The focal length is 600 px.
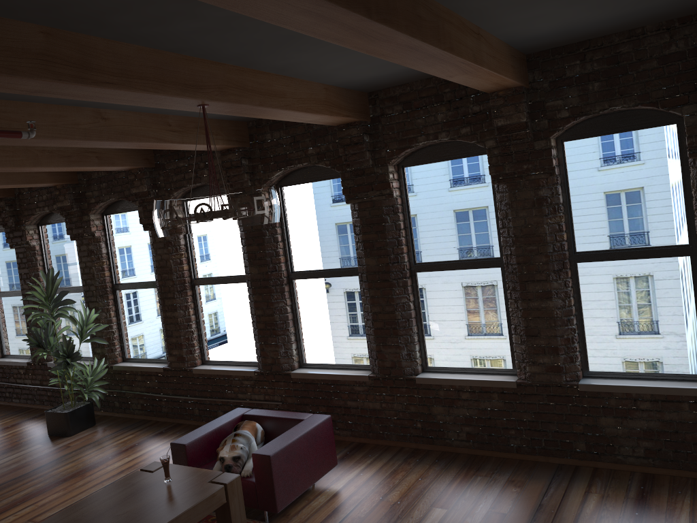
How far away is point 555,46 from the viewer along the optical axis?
470 centimetres

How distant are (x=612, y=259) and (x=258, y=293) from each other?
11.8 feet

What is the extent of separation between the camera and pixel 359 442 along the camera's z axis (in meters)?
6.06

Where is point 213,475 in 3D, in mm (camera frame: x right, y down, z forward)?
(-978, 1752, 4366)

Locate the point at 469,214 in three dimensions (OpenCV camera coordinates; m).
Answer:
(1.10, -0.17, 5.47)

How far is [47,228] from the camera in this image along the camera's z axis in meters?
8.74

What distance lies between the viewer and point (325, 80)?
4.84 m

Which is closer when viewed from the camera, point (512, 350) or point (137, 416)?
point (512, 350)

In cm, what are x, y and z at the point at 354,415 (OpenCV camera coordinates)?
(7, 183, 609)

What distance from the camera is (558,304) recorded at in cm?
497

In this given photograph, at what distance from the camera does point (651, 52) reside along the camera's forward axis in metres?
4.39

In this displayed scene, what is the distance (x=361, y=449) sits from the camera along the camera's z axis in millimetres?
5875

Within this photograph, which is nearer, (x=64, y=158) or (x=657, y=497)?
(x=657, y=497)

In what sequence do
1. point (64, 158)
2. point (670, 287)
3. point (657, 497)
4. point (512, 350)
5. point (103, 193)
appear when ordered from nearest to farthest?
point (657, 497), point (670, 287), point (512, 350), point (64, 158), point (103, 193)

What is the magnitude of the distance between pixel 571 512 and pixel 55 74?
4295mm

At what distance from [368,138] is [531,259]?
181 centimetres

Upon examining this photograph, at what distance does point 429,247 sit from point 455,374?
3.95 feet

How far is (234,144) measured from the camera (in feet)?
20.2

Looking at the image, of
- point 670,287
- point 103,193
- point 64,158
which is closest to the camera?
point 670,287

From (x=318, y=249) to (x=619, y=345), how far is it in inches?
118

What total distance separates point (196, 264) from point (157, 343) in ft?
4.23

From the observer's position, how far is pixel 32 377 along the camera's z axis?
8.97 metres

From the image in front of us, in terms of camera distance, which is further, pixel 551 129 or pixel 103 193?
pixel 103 193
